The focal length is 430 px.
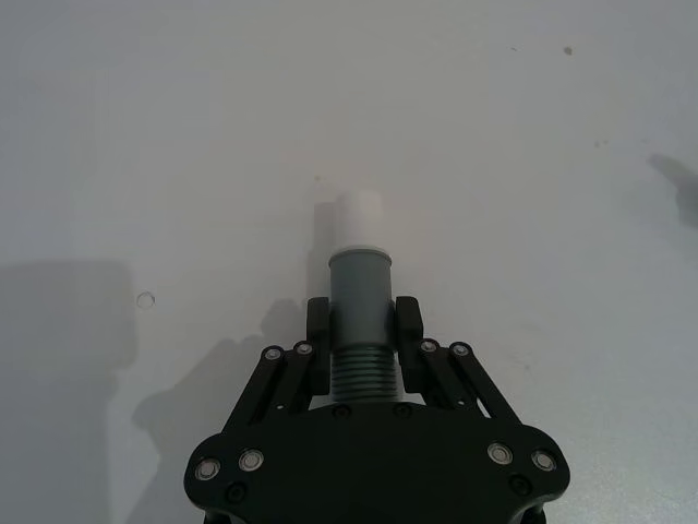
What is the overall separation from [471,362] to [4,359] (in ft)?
0.558

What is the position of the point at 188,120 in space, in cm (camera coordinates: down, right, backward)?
(-6.3, -7.6, -19.9)

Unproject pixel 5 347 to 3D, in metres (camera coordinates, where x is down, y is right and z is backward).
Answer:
(0.035, -0.130, -0.161)

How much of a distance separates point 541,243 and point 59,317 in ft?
0.662

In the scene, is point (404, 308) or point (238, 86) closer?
point (404, 308)

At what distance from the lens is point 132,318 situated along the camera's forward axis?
168 millimetres

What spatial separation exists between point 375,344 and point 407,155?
0.093 m

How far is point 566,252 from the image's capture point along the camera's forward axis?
0.191m

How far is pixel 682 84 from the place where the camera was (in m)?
0.233

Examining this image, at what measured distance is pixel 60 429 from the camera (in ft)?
0.504

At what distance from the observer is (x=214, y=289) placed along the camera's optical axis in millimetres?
175

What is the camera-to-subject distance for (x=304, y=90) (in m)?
0.209

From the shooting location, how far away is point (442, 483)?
0.092 meters

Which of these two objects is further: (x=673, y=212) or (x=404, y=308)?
(x=673, y=212)

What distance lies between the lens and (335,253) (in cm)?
17.1

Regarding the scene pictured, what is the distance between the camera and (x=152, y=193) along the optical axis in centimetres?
18.5

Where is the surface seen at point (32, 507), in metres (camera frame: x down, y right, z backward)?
(0.085, -0.108, -0.144)

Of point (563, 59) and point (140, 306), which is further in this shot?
point (563, 59)

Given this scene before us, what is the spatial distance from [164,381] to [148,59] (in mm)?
156

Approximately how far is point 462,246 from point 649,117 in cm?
13.3

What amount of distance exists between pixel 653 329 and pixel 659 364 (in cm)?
1.5
